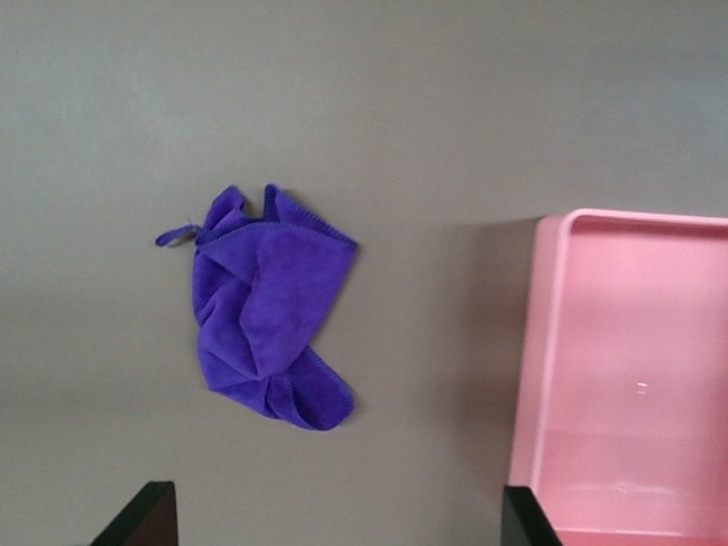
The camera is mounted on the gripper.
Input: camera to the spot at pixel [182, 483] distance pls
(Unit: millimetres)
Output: 528 millimetres
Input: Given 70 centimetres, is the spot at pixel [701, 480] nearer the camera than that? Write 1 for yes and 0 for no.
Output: 1
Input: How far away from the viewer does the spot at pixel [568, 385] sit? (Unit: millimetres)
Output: 497 millimetres
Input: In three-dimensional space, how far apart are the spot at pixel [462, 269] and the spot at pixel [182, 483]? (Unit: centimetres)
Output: 33.6 centimetres
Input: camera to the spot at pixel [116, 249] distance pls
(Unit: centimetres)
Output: 49.7 centimetres
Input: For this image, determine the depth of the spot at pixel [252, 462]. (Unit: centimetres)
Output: 52.3 centimetres
